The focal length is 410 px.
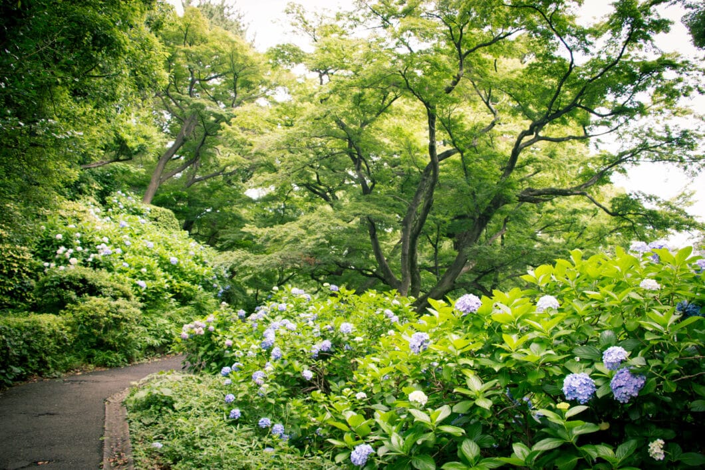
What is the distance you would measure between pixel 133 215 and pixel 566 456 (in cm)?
1358

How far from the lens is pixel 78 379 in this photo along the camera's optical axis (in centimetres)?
576

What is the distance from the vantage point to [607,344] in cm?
163

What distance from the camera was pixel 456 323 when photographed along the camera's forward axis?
7.17 ft

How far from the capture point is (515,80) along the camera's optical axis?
977 centimetres

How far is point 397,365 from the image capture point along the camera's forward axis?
7.24 ft

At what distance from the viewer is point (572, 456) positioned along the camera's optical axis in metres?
1.49

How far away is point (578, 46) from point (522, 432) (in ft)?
30.8

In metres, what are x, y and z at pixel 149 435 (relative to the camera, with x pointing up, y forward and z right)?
(-1.77, 3.66, -1.79)

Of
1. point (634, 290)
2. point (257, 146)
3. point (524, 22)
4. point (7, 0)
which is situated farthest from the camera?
point (257, 146)

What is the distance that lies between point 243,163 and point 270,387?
1367 cm

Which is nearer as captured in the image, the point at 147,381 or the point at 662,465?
the point at 662,465

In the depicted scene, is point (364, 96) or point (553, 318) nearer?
point (553, 318)

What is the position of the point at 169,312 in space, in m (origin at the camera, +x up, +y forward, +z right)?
(-1.64, 8.82, -3.90)

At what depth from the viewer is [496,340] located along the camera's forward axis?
190 cm

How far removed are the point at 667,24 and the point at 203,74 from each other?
1714cm

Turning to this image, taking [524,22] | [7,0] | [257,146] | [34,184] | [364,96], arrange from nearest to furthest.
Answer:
[7,0]
[34,184]
[524,22]
[364,96]
[257,146]

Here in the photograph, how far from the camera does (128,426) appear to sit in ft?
13.0

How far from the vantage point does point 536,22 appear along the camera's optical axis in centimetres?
850

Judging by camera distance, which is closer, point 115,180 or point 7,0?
point 7,0

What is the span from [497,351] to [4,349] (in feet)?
19.9

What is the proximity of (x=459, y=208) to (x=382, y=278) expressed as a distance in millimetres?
3096

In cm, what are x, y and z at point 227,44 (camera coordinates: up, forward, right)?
(827, 1802, -542)
